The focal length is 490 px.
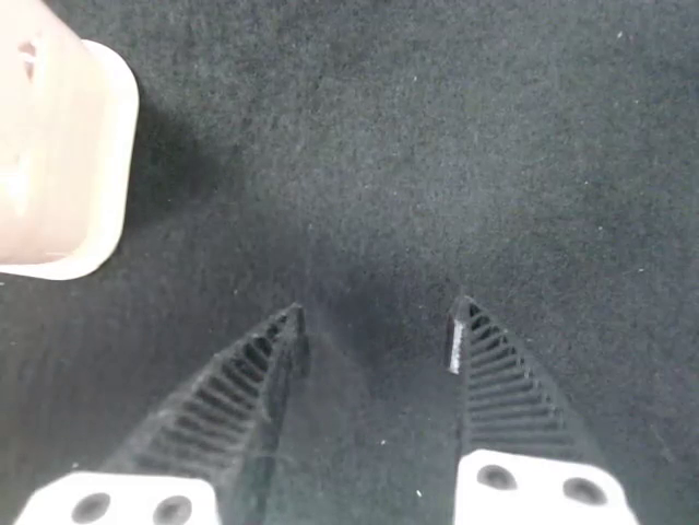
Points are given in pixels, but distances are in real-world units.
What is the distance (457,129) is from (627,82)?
0.182ft

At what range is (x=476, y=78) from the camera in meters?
0.161

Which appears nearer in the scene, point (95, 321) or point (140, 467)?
point (140, 467)

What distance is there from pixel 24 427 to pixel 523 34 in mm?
206

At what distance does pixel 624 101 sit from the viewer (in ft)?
0.521

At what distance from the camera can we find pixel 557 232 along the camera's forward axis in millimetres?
161

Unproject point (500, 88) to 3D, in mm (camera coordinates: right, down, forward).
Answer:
(51, -54, 161)

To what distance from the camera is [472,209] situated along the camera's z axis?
16.2cm

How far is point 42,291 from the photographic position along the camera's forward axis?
0.164 metres

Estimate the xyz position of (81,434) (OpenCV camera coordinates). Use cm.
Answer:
(-8.5, 5.8, 16.2)

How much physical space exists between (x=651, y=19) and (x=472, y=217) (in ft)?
0.278

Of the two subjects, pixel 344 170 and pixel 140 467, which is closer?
pixel 140 467

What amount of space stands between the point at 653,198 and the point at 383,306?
0.093 meters

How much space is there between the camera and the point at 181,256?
0.164 metres

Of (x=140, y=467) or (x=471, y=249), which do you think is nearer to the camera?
(x=140, y=467)

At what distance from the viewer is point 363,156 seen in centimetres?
16.3

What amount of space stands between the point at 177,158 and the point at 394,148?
7.2cm

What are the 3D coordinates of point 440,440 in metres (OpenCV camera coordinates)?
(0.031, 0.060, 0.160)

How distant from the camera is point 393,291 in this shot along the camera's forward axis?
0.531 feet

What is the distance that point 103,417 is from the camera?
16.2 centimetres

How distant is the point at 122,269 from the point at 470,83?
0.422 feet
